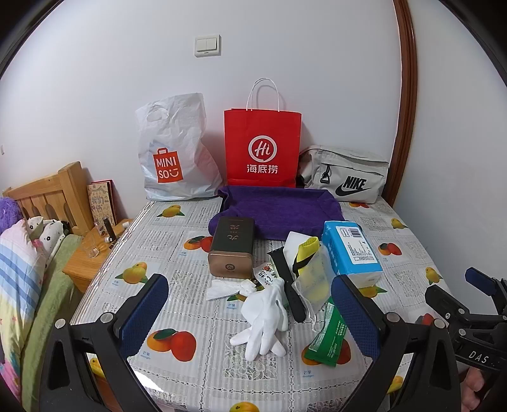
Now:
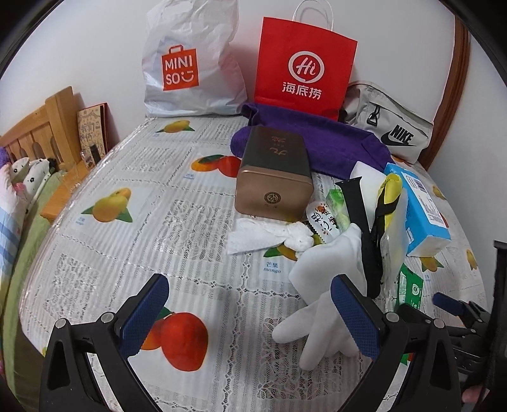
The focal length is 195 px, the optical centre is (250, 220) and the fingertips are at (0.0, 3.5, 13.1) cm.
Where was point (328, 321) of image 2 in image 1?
[256, 333]
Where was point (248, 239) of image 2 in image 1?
[218, 292]
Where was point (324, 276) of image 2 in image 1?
[256, 310]
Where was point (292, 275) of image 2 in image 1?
[242, 310]
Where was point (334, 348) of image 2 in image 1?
[265, 349]
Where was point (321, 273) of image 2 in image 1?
[255, 308]
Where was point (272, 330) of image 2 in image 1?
[230, 339]
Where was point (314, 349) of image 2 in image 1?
[251, 349]
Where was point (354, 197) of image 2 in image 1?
[280, 260]
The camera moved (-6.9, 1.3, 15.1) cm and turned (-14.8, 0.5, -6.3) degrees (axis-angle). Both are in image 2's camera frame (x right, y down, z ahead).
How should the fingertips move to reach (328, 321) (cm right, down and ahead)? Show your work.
In image 1: (256, 333)
Lens distortion: too large to triangulate
Estimated depth ≈ 12.8 cm
Right of the camera ≈ 6.0 cm
Down from the camera ≈ 7.9 cm
From the fingertips = (right, down, depth) − fingertips = (6.0, 7.9, 12.8) − (0.0, 3.5, 13.1) = (6.0, 4.4, -0.3) cm
Between the fingers? no
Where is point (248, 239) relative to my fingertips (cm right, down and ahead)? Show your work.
In image 1: (218, 292)
Lens distortion: too large to triangulate
Estimated depth ≈ 20.5 cm
Right of the camera = (x − centre x) × depth ÷ focal length = (248 − 250) × 20.5 ÷ 195 = -0.2 cm
Down from the camera = (y − centre y) × depth ÷ focal length = (239 − 220) × 20.5 ÷ 195 = 2.0 cm
From the fingertips = (right, down, depth) − fingertips = (-0.2, 2.0, 20.5) − (0.0, 3.5, 13.1) = (-0.2, -1.5, 7.4) cm
Between the fingers? no
